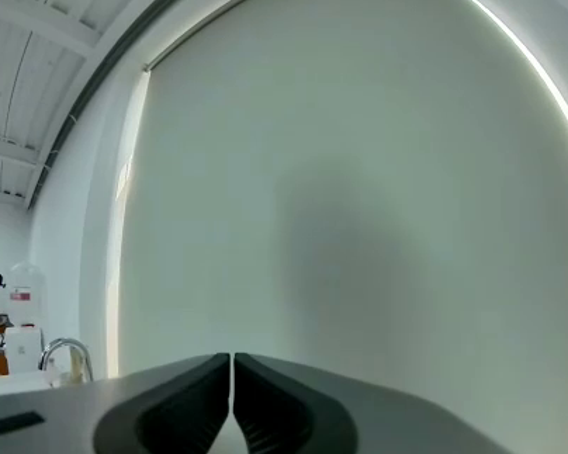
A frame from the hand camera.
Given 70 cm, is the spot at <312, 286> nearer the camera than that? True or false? True.
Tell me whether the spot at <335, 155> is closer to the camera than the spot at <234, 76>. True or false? True.
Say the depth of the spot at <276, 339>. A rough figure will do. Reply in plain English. It's about 46 cm away.
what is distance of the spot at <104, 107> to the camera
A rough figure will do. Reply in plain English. About 85 cm from the camera.
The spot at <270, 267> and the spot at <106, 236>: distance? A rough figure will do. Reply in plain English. Looks like 76 cm.
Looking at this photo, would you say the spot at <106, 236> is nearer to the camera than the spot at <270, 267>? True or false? False.
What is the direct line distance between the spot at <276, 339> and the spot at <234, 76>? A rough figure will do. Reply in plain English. Around 89 cm, point to point.
